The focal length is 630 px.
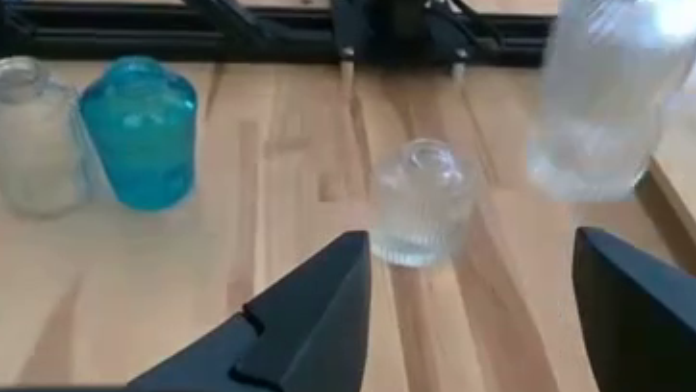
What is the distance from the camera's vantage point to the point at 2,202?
0.447m

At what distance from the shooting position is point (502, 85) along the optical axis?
58.4cm

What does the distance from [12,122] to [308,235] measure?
0.193 meters

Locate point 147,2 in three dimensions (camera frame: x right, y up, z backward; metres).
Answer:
(-0.192, 0.188, -0.613)

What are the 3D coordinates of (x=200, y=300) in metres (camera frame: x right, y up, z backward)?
(-0.088, -0.063, -0.398)

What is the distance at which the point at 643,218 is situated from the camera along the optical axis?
0.465 meters

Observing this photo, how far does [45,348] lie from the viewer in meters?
0.372

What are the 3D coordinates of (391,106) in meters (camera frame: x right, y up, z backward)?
(0.040, 0.080, -0.551)

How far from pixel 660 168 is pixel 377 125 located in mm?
228

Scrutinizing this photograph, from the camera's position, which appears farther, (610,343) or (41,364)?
(41,364)

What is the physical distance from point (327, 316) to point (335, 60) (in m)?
0.533

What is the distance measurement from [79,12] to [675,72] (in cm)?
53.7

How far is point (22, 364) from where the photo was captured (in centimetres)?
36.4

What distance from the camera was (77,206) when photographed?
44.3 cm

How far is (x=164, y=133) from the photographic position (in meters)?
0.406

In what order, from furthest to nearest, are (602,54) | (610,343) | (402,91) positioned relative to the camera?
1. (402,91)
2. (602,54)
3. (610,343)

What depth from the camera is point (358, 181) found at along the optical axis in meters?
0.480

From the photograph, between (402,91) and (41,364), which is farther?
(402,91)

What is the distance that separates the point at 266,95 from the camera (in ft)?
1.810

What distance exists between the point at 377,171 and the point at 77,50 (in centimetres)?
32.8

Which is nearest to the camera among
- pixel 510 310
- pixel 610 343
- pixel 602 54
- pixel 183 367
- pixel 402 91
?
pixel 183 367

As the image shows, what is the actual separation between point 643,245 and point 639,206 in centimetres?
4.3
